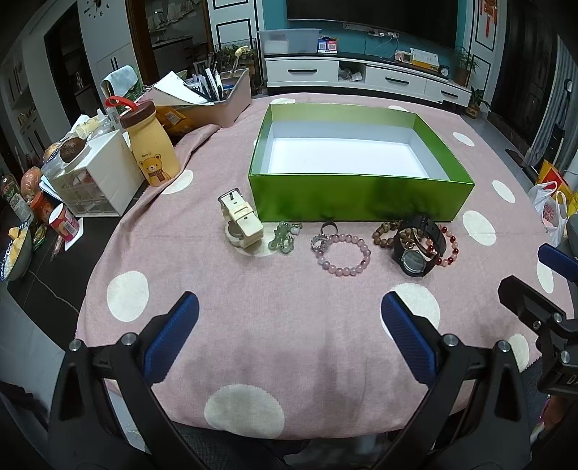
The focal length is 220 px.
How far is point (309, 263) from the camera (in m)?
0.239
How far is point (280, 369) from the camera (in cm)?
17.2
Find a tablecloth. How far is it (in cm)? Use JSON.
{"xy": [289, 347], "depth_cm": 18.4}
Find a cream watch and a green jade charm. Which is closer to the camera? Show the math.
Cream watch: at (240, 221), depth ≈ 21.1 cm
Green jade charm: at (283, 237), depth ≈ 25.2 cm
Comparison: 21.1 < 25.2
Closer to the camera: cream watch
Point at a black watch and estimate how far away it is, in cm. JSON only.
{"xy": [415, 246], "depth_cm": 24.2}
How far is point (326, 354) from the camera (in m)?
0.178
